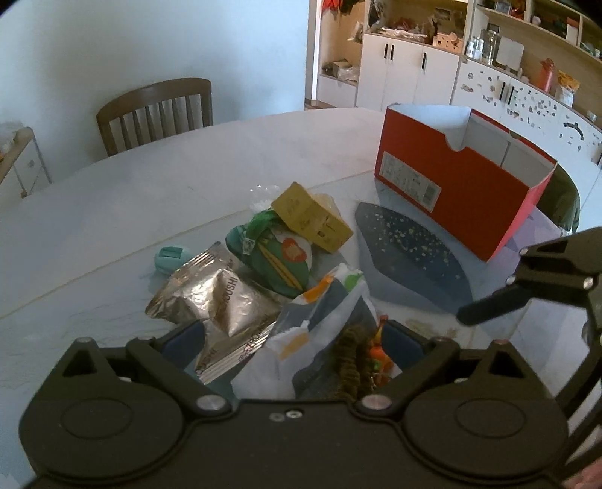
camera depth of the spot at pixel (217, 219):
30.8 cm
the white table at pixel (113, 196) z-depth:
34.2 cm
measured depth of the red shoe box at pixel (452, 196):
28.8 cm
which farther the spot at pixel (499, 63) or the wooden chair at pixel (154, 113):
the spot at pixel (499, 63)
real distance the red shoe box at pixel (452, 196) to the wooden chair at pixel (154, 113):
105.1 cm
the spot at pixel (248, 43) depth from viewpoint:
95.0 cm
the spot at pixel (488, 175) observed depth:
23.5 cm
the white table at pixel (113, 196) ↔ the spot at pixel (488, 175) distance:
48.1 cm
